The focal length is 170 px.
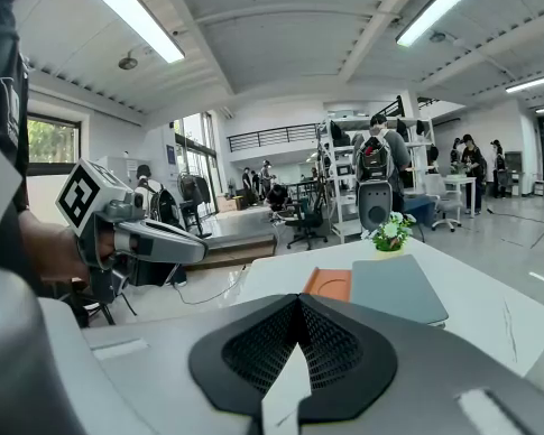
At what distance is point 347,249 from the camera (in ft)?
2.11

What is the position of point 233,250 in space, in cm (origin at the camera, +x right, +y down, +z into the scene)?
(-63.8, 54.6, 280.3)

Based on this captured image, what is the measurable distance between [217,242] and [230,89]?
262.0cm

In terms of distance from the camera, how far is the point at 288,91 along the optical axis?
2473 mm

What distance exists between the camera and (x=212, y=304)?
5.617 ft

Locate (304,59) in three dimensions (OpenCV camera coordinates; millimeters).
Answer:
(401, -2411, 1971)

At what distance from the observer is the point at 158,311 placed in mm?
1691

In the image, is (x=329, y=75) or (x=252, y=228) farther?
(x=252, y=228)

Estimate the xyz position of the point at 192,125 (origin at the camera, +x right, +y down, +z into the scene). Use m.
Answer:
(-2.975, -3.291, 5.537)

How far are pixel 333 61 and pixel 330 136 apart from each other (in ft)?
4.49

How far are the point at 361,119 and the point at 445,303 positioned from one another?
8.621 feet

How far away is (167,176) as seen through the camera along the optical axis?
3.59 m

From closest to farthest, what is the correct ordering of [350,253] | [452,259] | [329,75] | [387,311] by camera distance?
1. [387,311]
2. [452,259]
3. [350,253]
4. [329,75]

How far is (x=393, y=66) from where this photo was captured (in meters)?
1.88

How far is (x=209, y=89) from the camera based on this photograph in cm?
246.9

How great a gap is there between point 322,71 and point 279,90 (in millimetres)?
827

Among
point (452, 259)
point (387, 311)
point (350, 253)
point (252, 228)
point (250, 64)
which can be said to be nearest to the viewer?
point (387, 311)

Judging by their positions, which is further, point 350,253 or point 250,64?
point 250,64

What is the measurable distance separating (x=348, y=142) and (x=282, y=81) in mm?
1608

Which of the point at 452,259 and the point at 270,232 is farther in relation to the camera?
the point at 270,232

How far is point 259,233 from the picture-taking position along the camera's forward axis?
10.351 feet

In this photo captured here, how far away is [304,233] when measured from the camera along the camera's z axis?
281.0cm

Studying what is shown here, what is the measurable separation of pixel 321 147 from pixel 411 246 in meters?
2.51
